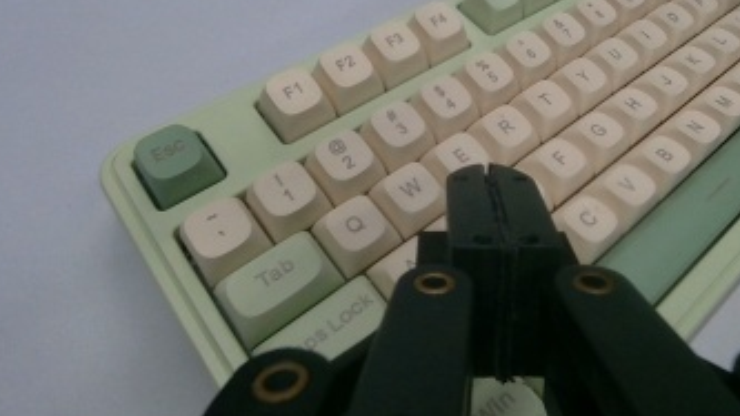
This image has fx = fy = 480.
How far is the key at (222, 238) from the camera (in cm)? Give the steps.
Actual size ≈ 1.7 cm
Opposite edges: (203, 210), (241, 265)
Size in the image = √((241 - 203)² + (265 - 210)²) = 67 px
Distance = focal length × actual size / size in the image = 480 × 1.7 / 67 = 12.2 cm
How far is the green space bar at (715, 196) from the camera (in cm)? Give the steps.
Actual size ≈ 1.8 cm
Opposite edges: (692, 173), (736, 217)
Size in the image = √((736 - 692)² + (217 - 173)²) = 62 px
Distance = focal length × actual size / size in the image = 480 × 1.8 / 62 = 13.9 cm
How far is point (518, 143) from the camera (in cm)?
14.9
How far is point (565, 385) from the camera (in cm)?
6.9
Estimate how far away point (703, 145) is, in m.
0.154
